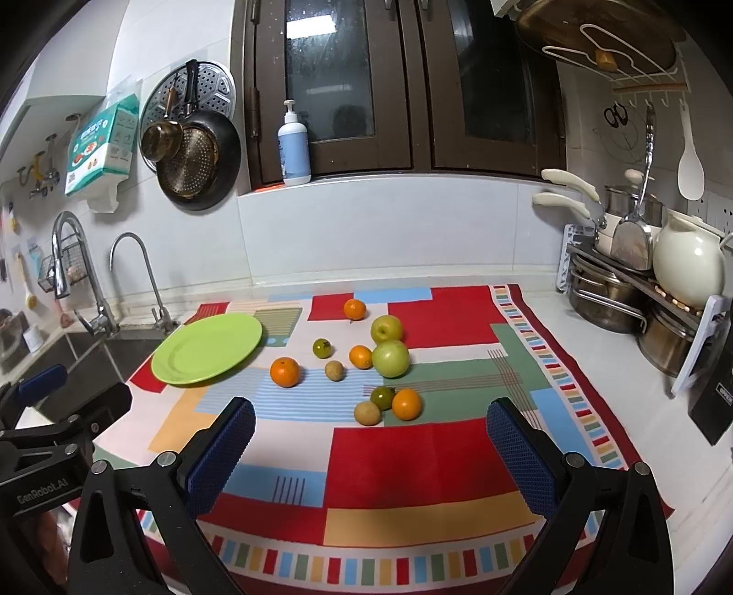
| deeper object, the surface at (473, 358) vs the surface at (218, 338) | the surface at (218, 338) |
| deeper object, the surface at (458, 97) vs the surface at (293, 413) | the surface at (458, 97) |
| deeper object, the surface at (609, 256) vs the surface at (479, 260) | the surface at (479, 260) |
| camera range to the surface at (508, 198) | 512 mm |
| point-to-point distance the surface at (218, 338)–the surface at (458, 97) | 713 mm |
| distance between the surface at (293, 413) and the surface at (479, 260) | 486 mm |
